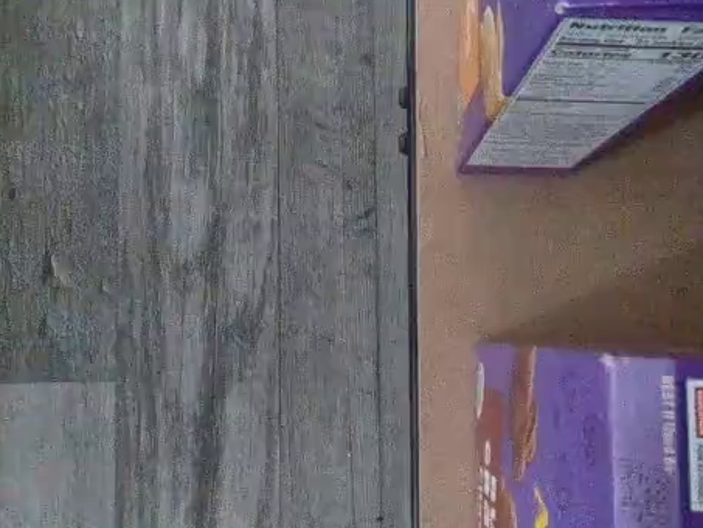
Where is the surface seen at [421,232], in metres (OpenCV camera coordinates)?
(0.029, -0.013, 0.385)

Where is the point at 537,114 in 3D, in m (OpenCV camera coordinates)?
(0.055, -0.044, 0.274)

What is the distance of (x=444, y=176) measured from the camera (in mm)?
386

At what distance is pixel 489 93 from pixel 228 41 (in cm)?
21.5

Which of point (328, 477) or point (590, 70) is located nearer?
point (590, 70)

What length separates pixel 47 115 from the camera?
1.498 ft

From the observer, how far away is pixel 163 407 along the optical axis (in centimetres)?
44.7

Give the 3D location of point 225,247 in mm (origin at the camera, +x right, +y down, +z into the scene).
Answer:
(-60, -8, 453)

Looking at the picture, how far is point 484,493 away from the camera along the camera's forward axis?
1.066ft

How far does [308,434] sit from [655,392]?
0.286 m

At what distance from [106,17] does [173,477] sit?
0.221m

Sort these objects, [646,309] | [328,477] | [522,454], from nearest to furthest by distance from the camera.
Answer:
[522,454] → [646,309] → [328,477]

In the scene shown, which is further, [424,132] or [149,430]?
[149,430]

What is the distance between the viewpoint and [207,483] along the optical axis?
444 mm

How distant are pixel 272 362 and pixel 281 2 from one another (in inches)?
6.90

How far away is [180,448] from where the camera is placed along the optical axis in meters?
0.446

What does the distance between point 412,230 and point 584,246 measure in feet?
0.236

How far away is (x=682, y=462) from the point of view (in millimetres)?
175

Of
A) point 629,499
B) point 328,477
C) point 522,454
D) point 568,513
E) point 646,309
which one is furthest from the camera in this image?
point 328,477

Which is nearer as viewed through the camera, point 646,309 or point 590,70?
point 590,70

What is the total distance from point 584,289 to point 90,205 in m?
0.234

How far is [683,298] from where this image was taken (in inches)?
14.98

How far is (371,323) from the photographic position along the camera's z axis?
450mm
